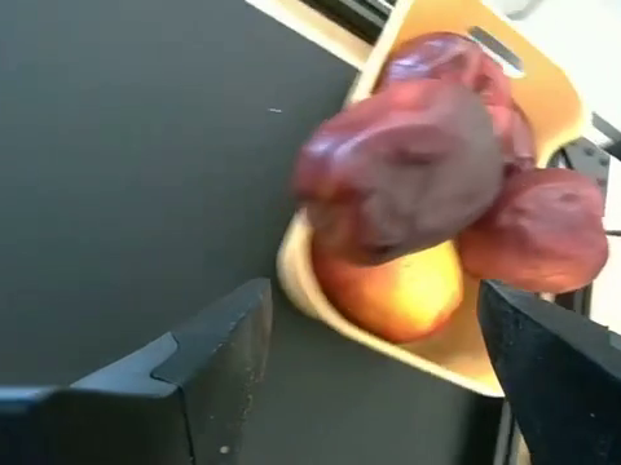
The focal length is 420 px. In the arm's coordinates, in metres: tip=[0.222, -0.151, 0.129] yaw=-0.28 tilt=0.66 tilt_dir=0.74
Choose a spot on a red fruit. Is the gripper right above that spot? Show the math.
Red fruit: at (397, 176)
Spot straight below the gripper: (263, 306)
Gap right in the image ≈ 0.032 m
Gap up in the image ≈ 0.053 m
Image right, in the arm's axes = (cos(yaw), sin(yaw)) = (cos(-0.28), sin(-0.28)) = (0.961, -0.276)
Image up, in the arm's axes = (-sin(yaw), cos(yaw)) = (0.276, 0.961)
Move = gap right * image right + gap up * image up = 0.032 * (0.961, -0.276) + 0.053 * (0.276, 0.961) = (0.045, 0.042) m
New position = tip + move = (0.222, -0.151) + (0.045, 0.042) = (0.267, -0.109) m
Distance to move = sqrt(0.045^2 + 0.042^2) = 0.062 m
Lined up (within 0.02 m)? 0.062 >= 0.02, so no
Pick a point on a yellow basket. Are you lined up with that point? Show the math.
Yellow basket: at (446, 354)
Spot straight below the gripper: (263, 306)
Gap right in the image ≈ 0.096 m
Gap up in the image ≈ -0.027 m
Image right, in the arm's axes = (cos(yaw), sin(yaw)) = (cos(-0.28), sin(-0.28)) = (0.961, -0.276)
Image up, in the arm's axes = (-sin(yaw), cos(yaw)) = (0.276, 0.961)
Move = gap right * image right + gap up * image up = 0.096 * (0.961, -0.276) + (-0.027) * (0.276, 0.961) = (0.085, -0.052) m
New position = tip + move = (0.222, -0.151) + (0.085, -0.052) = (0.307, -0.203) m
Distance to move = sqrt(0.085^2 + (-0.052)^2) = 0.100 m
Lined up (within 0.02 m)? 0.100 >= 0.02, so no
